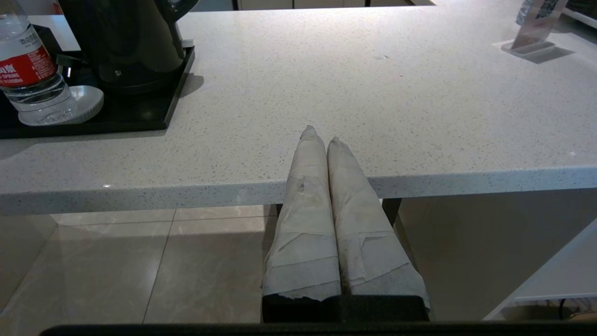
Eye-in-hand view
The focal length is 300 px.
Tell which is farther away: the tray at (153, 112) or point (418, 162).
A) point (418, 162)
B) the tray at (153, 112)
B
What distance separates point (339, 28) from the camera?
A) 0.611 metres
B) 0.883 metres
A
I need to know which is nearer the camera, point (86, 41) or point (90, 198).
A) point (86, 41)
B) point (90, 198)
B
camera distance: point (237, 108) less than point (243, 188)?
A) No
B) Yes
A
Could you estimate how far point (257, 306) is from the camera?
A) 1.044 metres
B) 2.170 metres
A
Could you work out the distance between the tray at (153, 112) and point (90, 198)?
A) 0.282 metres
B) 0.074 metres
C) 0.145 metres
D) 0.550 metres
C
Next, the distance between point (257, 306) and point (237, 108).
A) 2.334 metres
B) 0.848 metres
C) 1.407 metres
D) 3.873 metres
B
